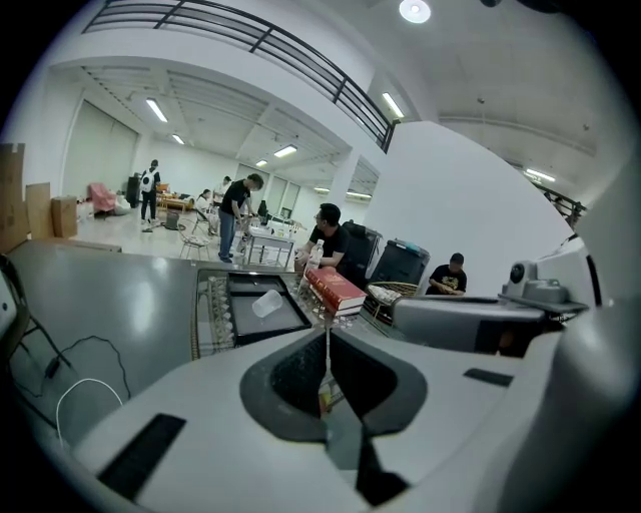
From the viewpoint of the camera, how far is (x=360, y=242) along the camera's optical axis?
1970mm

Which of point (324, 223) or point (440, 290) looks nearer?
point (324, 223)

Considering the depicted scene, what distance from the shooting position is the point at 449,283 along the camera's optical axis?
5.462ft

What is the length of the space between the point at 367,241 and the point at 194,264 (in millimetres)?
2275

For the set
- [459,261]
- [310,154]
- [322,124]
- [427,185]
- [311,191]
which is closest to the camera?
[459,261]

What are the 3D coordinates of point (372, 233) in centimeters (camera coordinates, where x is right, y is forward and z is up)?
(79.1, 230.1, 34.4)

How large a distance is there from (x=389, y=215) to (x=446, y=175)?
1258 mm

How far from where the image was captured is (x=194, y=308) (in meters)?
0.347

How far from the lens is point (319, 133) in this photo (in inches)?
98.12

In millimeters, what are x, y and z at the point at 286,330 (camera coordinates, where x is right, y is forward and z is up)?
(-96, 386, -205)

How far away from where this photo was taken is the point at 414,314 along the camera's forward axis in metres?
0.093

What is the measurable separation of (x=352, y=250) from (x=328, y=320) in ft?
5.062

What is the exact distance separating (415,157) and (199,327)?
3.608 metres

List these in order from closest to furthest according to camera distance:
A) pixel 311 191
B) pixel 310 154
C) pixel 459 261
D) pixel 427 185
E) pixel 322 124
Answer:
pixel 459 261 → pixel 322 124 → pixel 427 185 → pixel 310 154 → pixel 311 191

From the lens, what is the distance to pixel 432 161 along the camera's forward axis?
2112mm

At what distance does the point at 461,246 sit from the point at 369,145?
237.0 cm

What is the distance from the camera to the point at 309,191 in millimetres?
5138

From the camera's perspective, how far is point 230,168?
4771 mm

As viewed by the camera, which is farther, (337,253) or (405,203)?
(405,203)

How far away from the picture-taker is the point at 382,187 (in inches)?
113.72

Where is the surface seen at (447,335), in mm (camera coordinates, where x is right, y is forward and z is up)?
(81, 74, -51)

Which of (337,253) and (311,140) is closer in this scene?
(337,253)

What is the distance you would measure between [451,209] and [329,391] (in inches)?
109.92
